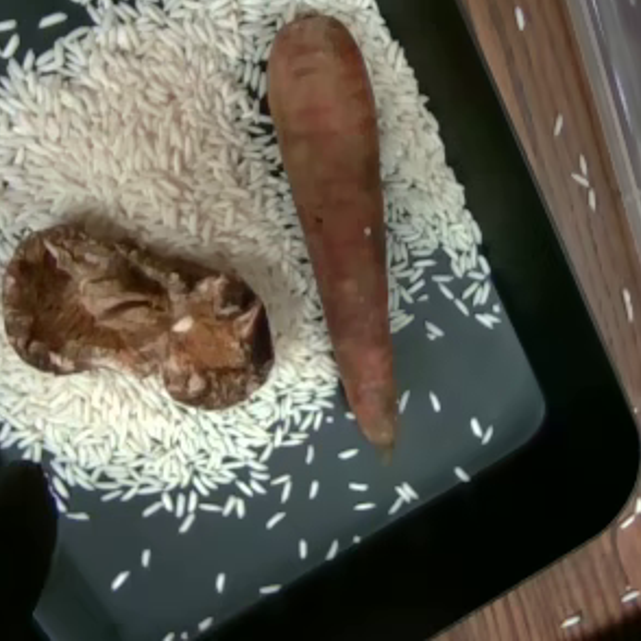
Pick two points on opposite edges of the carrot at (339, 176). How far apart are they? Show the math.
Actual size ≈ 11.2 cm
Edge pixels: (301, 17), (396, 413)
Size in the image = √((396 − 301)² + (413 − 17)²) = 407 px
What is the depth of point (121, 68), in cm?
18.2
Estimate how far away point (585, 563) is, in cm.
24.7
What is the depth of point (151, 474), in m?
0.203
